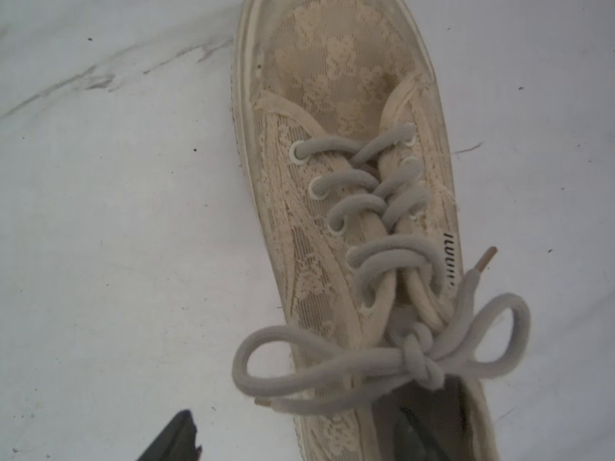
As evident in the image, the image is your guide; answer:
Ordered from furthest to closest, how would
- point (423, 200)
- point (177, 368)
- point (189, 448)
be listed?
point (177, 368) → point (423, 200) → point (189, 448)

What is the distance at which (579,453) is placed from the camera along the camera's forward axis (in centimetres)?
18.1

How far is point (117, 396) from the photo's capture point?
0.519 ft

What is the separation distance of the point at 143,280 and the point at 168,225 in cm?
3.0

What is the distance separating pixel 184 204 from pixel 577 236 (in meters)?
0.23

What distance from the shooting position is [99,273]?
0.16 metres

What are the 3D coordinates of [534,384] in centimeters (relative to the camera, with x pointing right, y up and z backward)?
(12.8, -8.2, -18.3)

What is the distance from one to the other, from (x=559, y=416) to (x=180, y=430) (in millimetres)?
209

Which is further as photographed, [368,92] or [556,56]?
[556,56]

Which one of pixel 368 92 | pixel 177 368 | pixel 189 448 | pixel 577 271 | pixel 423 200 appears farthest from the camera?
pixel 577 271

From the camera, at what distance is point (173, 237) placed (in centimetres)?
17.0

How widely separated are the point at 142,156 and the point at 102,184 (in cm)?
2.6

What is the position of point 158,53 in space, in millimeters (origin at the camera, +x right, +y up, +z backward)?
(-84, 92, -179)

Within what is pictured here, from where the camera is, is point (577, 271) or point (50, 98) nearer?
point (50, 98)

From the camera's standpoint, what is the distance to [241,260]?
172 millimetres

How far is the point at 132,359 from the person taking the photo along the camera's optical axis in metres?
0.16

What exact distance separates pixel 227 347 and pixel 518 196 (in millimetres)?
185

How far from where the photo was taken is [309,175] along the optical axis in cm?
12.6

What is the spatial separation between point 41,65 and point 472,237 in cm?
25.5

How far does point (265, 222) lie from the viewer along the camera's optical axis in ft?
0.43

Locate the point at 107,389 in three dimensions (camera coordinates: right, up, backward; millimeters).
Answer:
(-105, -77, -158)

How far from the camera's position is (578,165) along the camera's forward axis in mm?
200

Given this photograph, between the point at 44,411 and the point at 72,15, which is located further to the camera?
the point at 72,15
